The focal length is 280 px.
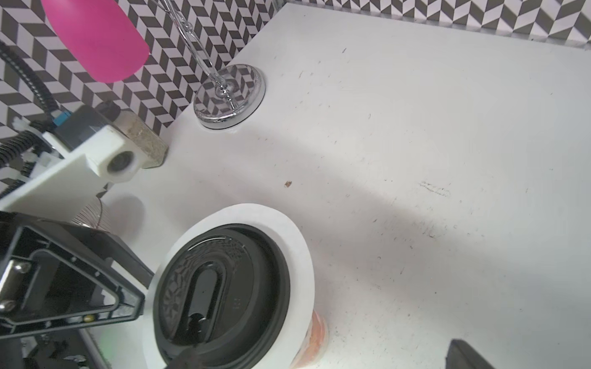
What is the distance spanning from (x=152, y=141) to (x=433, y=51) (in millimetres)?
505

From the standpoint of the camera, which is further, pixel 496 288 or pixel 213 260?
pixel 496 288

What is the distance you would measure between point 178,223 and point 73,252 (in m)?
0.293

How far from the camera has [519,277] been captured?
0.912 feet

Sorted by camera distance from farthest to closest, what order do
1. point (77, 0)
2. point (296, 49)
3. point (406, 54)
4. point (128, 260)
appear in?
point (296, 49)
point (406, 54)
point (77, 0)
point (128, 260)

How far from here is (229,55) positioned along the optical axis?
0.669 meters

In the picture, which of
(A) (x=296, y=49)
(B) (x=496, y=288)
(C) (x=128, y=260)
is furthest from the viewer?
(A) (x=296, y=49)

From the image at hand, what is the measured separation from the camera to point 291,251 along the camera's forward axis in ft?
0.570

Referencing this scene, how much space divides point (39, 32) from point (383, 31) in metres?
0.566

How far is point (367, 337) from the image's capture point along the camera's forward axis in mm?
291

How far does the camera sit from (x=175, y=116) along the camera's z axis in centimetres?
61.7

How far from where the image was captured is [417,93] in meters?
0.446

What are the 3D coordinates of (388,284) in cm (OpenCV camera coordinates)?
(10.6, 10.7, 31.2)

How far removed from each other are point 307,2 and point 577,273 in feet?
2.236

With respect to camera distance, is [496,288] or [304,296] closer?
[304,296]

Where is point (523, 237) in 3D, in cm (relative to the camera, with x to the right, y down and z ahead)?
(24.6, 5.4, 29.7)

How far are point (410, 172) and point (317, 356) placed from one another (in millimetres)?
243

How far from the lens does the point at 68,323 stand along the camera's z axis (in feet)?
0.527

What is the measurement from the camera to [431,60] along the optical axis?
1.556ft

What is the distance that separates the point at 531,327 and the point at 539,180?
16.0 cm

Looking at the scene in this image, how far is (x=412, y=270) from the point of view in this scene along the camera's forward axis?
313 millimetres

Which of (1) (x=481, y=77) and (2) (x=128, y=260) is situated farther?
(1) (x=481, y=77)

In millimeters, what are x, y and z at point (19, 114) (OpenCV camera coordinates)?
(-432, -101, 461)
